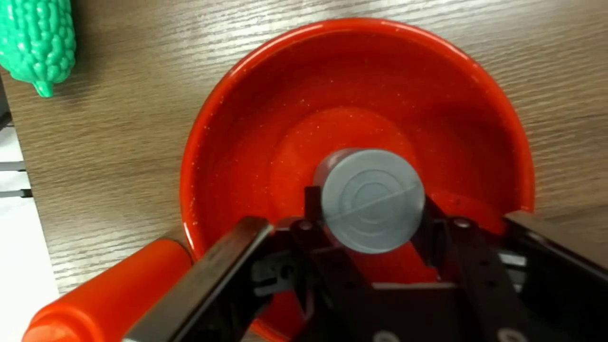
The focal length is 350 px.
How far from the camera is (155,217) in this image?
0.753 feet

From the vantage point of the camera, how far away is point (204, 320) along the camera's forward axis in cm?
8.3

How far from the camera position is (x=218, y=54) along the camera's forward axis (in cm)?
21.3

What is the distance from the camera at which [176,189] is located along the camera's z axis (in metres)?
0.23

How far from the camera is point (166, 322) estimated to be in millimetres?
82

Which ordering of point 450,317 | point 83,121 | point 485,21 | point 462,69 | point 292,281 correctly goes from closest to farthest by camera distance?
1. point 450,317
2. point 292,281
3. point 462,69
4. point 485,21
5. point 83,121

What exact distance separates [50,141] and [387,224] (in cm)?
22.2

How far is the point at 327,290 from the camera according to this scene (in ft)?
0.29

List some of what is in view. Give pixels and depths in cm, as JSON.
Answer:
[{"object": "bottle", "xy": [124, 290], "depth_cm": 16.9}, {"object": "table", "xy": [118, 157], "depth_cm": 22.6}, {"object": "bowl", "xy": [361, 66], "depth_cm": 18.0}, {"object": "gourd", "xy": [36, 40], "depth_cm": 18.5}]

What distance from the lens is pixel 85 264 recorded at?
0.777 ft

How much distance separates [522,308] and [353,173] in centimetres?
7.8

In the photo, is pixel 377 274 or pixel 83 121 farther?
pixel 83 121

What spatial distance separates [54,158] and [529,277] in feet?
0.88

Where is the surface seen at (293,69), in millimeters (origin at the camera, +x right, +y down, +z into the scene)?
(-6, -52, 178)

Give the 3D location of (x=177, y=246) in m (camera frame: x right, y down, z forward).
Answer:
(-0.082, 0.048, 0.224)

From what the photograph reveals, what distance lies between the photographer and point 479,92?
148 millimetres

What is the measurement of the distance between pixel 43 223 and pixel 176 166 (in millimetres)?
102

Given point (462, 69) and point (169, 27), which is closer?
point (462, 69)
